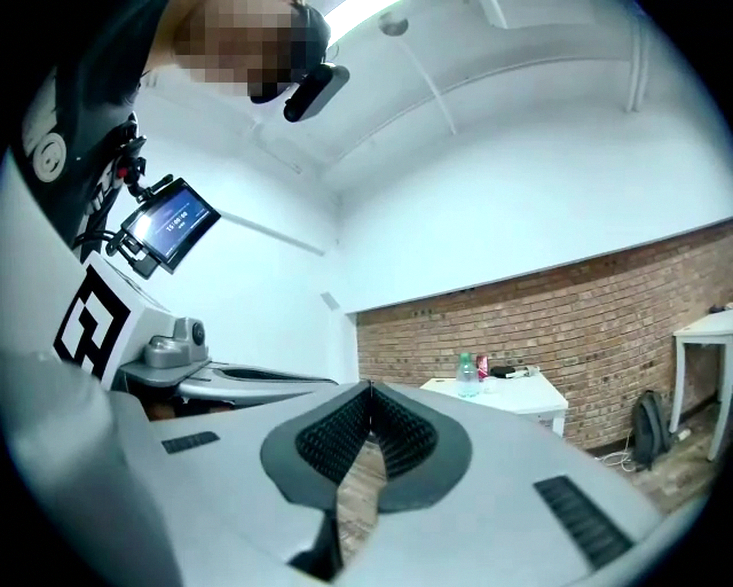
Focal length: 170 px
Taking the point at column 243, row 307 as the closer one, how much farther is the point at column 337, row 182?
3.1 feet
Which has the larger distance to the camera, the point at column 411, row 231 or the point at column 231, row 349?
the point at column 411, row 231
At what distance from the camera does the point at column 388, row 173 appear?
6.1 feet
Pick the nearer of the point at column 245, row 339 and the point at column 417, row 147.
the point at column 245, row 339
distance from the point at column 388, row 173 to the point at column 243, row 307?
6.9 feet
